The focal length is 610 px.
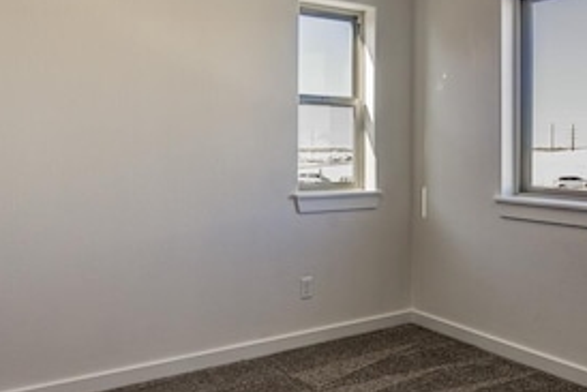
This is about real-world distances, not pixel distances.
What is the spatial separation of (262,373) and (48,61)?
75.6 inches

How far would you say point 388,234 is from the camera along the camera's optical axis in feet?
13.5

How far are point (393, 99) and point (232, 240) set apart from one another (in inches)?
57.7

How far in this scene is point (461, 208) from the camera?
381 cm

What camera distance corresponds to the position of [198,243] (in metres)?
3.37

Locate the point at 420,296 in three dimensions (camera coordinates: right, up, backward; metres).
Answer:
(0.86, -0.66, -4.17)

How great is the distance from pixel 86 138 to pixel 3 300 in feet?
2.73

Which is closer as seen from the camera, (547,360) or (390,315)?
(547,360)

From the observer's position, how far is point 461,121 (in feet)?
12.4

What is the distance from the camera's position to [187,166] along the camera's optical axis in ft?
10.8

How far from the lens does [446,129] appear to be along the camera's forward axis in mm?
3880

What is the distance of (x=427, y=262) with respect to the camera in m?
4.10

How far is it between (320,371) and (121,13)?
7.01 ft

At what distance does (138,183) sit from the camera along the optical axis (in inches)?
124

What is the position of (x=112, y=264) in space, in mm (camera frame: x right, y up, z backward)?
(-905, -333, -3121)

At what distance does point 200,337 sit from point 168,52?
1.55m

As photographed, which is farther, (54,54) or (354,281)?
(354,281)

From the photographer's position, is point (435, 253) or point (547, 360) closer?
point (547, 360)

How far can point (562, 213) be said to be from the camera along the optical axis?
10.5 ft

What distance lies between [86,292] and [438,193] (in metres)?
2.21

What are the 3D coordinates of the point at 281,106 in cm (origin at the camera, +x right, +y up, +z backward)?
(-7, 54, -357)
